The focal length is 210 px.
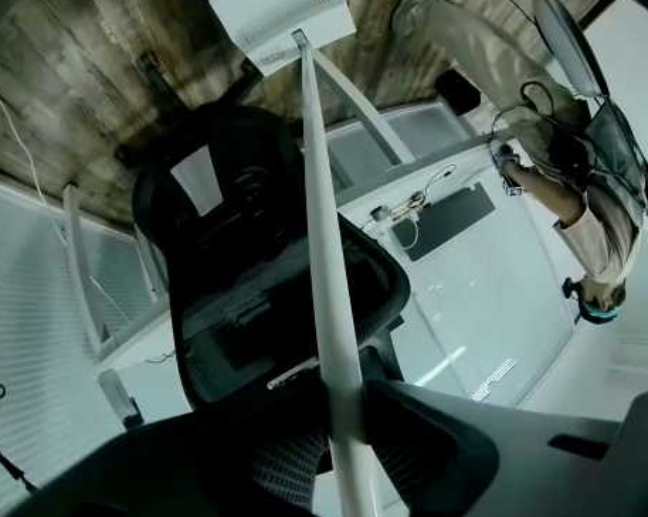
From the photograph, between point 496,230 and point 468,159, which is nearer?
point 468,159

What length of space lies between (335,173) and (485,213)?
1.062 m

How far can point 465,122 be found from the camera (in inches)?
53.67

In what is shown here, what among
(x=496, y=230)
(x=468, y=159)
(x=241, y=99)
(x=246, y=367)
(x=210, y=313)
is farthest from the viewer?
(x=496, y=230)

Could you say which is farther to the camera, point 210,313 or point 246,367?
point 210,313

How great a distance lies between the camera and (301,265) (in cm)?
43.0

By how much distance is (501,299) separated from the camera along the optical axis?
44.81 inches

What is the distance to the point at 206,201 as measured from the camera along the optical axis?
43.0cm

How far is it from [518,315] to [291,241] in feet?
5.395

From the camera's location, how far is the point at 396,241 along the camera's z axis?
3.814ft

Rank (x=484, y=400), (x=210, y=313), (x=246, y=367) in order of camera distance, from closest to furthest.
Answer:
(x=246, y=367), (x=210, y=313), (x=484, y=400)

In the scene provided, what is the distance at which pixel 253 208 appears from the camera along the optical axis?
48.7 centimetres

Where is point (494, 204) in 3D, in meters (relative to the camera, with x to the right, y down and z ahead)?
(1.225, -0.423, 1.262)

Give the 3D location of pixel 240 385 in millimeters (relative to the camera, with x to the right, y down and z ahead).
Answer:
(-155, 224, 336)

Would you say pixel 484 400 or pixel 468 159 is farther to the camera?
pixel 484 400

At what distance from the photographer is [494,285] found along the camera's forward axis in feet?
3.788

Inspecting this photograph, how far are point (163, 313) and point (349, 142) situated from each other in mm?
1385

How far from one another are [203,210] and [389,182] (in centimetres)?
47.2

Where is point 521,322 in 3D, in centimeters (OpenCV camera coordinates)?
(140.8, 44.0, 111.4)

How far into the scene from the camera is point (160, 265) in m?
1.083

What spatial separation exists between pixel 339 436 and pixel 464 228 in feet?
4.776

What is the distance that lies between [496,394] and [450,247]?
1108 mm

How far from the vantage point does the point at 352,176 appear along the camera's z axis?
1293mm
